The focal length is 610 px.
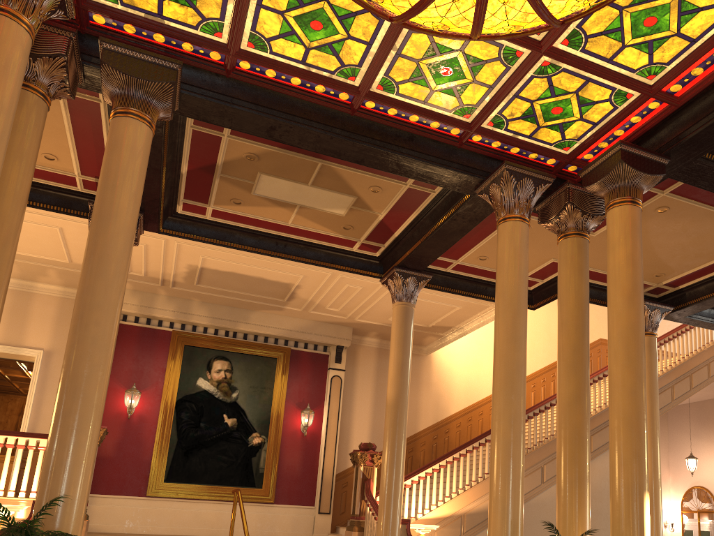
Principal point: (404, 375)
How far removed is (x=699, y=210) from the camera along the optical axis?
794 cm

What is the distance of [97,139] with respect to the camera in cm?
706

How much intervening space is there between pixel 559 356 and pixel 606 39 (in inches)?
122

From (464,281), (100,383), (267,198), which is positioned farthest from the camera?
(464,281)

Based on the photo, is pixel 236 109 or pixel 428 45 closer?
pixel 428 45

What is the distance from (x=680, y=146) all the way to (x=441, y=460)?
632 centimetres

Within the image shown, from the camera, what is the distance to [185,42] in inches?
216

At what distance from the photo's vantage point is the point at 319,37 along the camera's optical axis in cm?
535

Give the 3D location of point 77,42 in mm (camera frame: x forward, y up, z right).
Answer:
(5119, 2811, -2801)

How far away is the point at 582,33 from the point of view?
5.16 meters

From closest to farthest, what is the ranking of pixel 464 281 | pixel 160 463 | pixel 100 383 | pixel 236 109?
1. pixel 100 383
2. pixel 236 109
3. pixel 464 281
4. pixel 160 463

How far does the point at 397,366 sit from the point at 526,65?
15.7 ft

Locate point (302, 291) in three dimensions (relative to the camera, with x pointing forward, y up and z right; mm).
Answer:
(11908, 1663, -2036)

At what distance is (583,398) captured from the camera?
6537 millimetres

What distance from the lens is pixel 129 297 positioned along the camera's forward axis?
12.3 meters

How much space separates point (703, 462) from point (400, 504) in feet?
37.5

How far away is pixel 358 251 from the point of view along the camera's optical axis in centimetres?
964

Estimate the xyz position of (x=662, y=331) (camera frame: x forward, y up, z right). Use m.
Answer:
(18.69, 1.36, 7.92)

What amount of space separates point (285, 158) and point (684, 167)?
14.8 feet

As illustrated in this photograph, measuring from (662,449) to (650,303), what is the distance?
8.93 meters

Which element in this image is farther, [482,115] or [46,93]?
[482,115]

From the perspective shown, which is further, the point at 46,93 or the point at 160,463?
the point at 160,463

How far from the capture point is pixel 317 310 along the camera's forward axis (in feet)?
42.7
